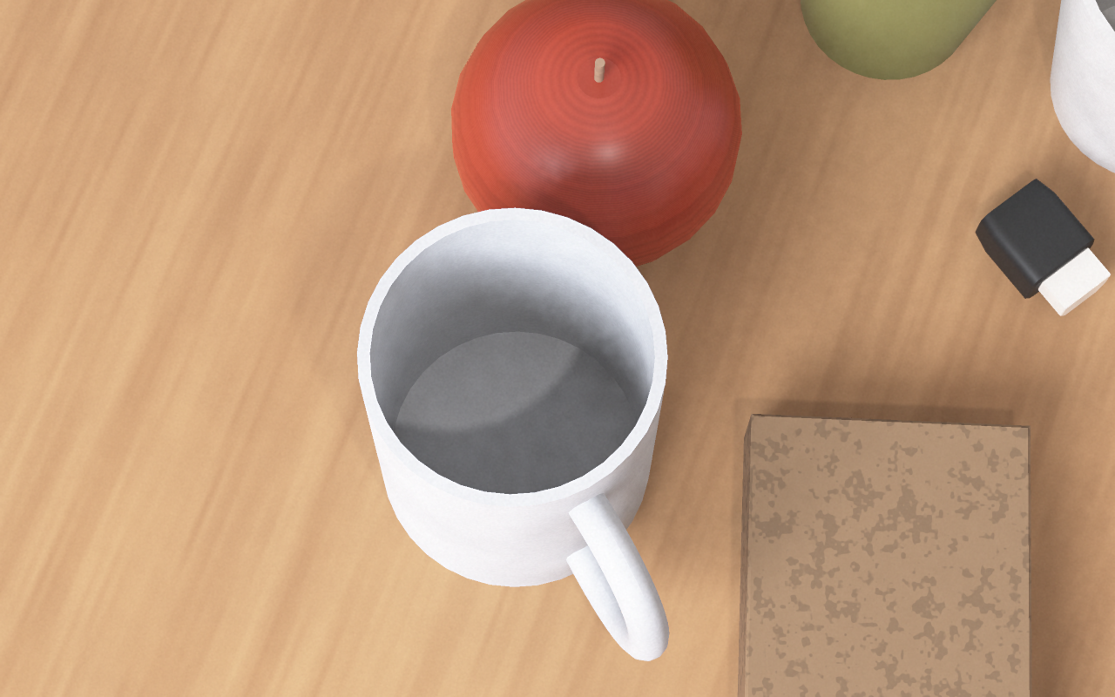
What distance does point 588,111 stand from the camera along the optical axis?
26.26 inches

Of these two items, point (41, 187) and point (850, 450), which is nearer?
point (850, 450)

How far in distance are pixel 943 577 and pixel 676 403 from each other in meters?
0.090

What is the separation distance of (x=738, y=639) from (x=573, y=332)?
3.67 inches

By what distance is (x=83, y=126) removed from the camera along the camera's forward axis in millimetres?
740

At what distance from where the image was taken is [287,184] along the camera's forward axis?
736mm

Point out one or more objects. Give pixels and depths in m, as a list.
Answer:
- mug [521,407]: 0.715 m

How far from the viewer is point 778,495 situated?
2.242ft

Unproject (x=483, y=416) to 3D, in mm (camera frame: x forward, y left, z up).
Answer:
(714, 20, -19)

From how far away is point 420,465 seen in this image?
2.008ft

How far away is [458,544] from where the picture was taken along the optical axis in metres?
0.665

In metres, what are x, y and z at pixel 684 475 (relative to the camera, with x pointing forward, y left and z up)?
(0.714, -0.034, -0.034)

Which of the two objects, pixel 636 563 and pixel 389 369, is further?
pixel 389 369

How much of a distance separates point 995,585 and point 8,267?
0.283 meters

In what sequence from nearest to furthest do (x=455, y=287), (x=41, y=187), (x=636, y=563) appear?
(x=636, y=563) → (x=455, y=287) → (x=41, y=187)

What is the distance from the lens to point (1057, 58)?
0.716m

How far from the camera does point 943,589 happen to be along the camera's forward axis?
0.677 metres
